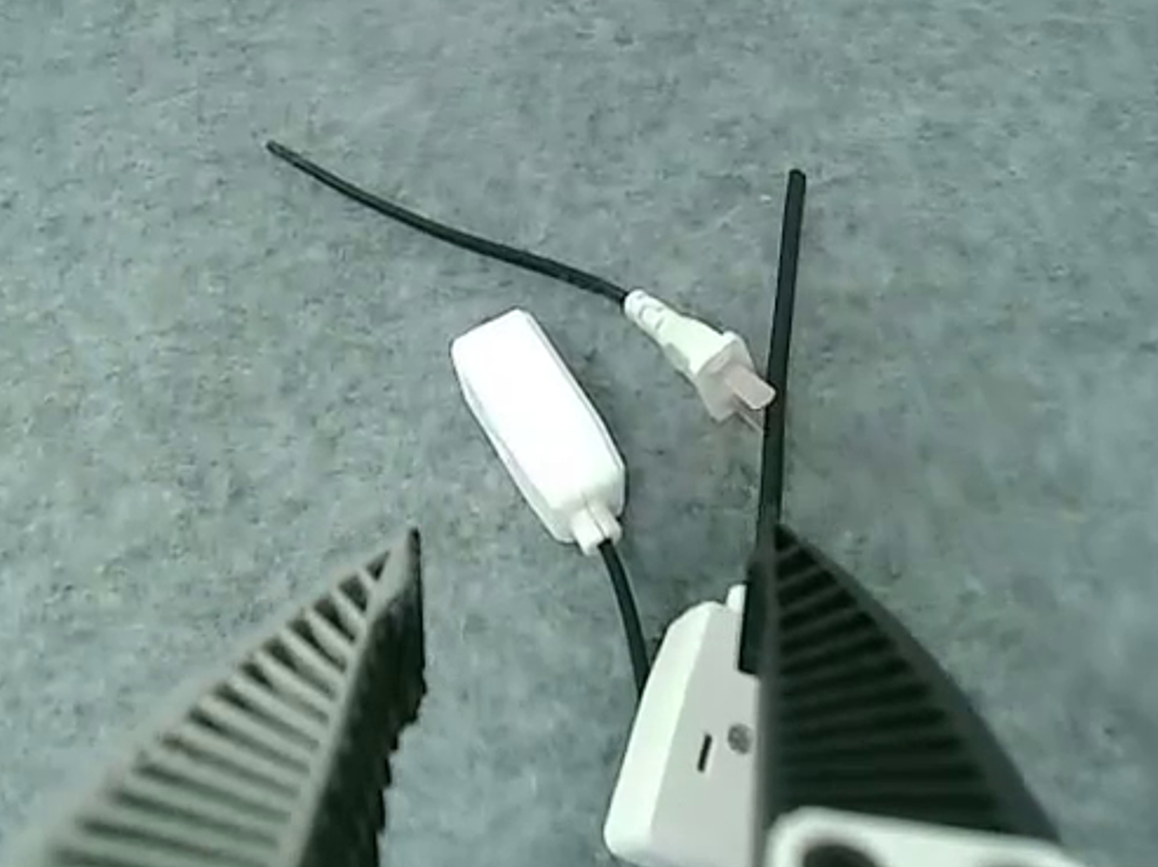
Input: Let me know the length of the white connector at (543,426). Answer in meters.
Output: 0.058 m.
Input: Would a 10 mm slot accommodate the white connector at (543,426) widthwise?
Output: No.
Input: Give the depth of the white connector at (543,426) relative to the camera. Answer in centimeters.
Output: 23.4 cm.
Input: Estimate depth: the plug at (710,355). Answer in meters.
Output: 0.244 m.
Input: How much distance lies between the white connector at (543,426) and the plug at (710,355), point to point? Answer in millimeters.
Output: 43 mm.
